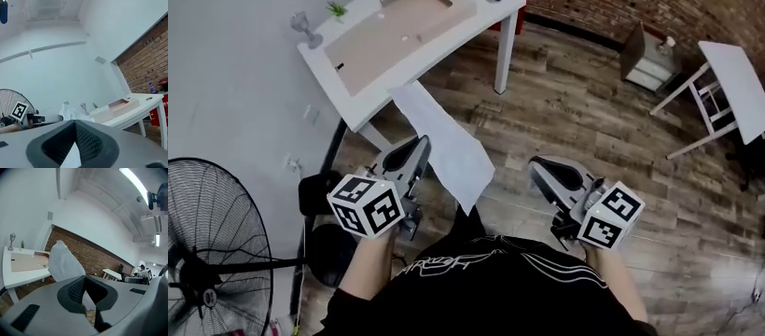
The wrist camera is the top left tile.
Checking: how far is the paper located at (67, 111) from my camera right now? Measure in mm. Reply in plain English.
The estimated depth of the paper located at (67, 111) from the camera is 308 mm.
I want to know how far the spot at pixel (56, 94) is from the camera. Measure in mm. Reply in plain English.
The camera is separated from the spot at pixel (56, 94) by 1126 mm.
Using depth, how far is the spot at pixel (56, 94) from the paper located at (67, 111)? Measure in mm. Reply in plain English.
As the crow flies, the spot at pixel (56, 94) to the paper located at (67, 111) is 893 mm.
